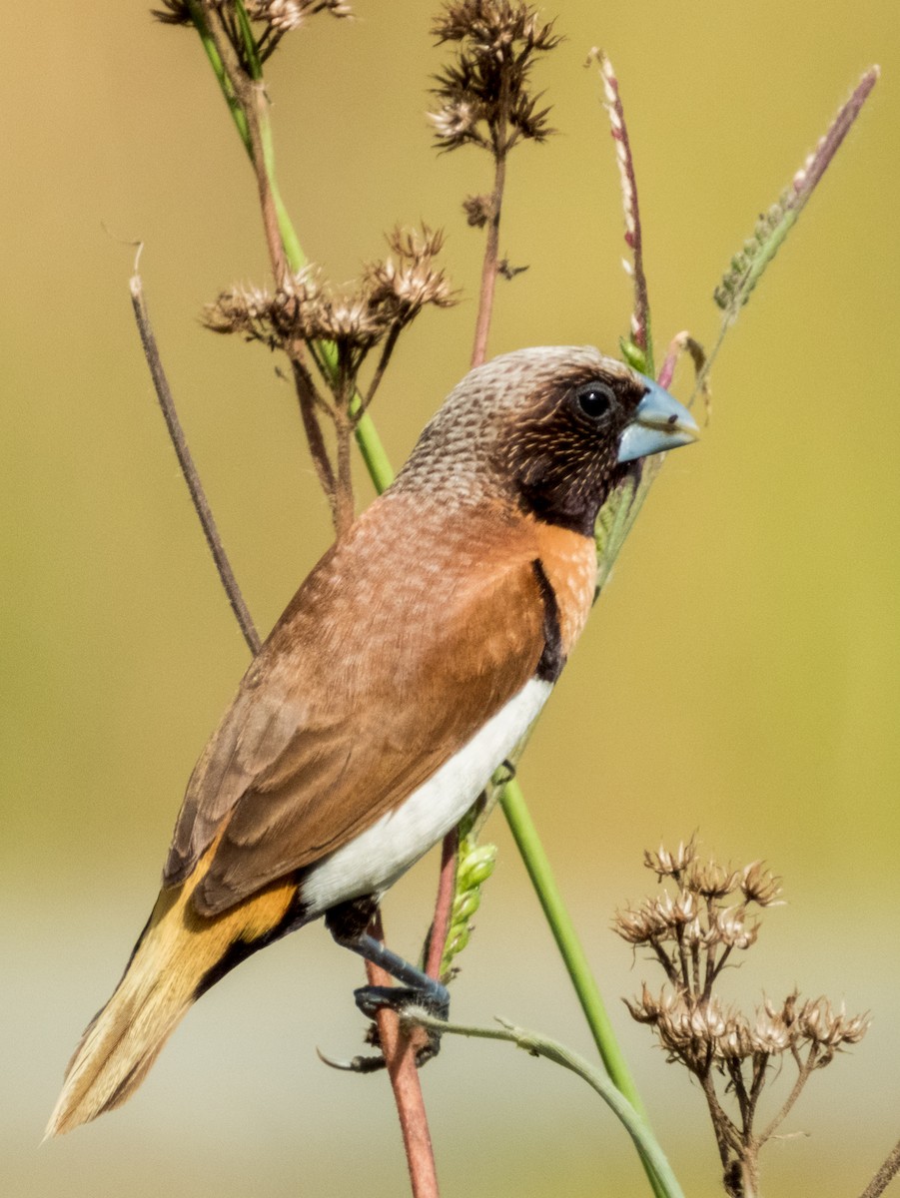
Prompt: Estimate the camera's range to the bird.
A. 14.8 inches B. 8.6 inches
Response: B.

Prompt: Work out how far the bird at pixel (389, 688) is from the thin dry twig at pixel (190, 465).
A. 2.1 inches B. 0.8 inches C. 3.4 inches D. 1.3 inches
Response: D.

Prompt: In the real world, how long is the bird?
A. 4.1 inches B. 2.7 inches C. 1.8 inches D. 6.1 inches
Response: A.

